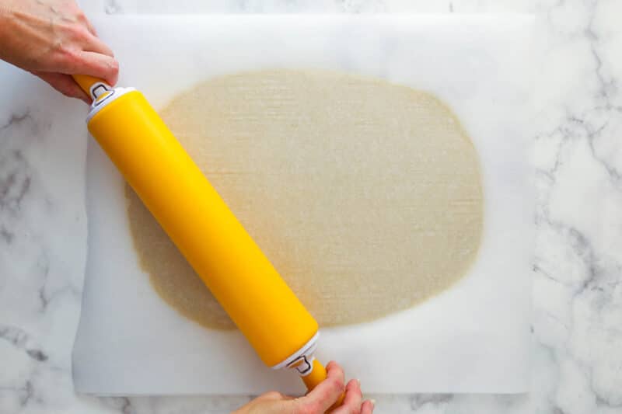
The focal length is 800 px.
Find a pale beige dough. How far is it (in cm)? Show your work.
Position in the image: (326, 191)
Endpoints: (127, 191), (481, 210)
Apparent span = √((481 − 127)² + (210 − 191)²) = 355 px
Physical span ≈ 30.3 cm
Distance from the camera = focal length × physical span / apparent span = 800 × 30.3 / 355 = 68.3 cm
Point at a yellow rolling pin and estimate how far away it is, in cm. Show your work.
Position in the image: (204, 229)
Endpoints: (83, 75), (321, 380)
Apparent span = √((321 − 83)² + (380 − 75)²) = 387 px
Physical span ≈ 30.5 cm
Distance from the camera = focal length × physical span / apparent span = 800 × 30.5 / 387 = 63.0 cm
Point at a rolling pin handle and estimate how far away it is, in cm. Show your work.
Position in the image: (92, 85)
Endpoints: (71, 75), (108, 91)
Apparent span = √((108 − 71)² + (91 − 75)²) = 40 px
Physical span ≈ 3.2 cm
Distance from the camera = focal length × physical span / apparent span = 800 × 3.2 / 40 = 64.0 cm
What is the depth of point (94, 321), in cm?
68.7
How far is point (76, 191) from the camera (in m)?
0.692
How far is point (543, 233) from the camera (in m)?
0.686
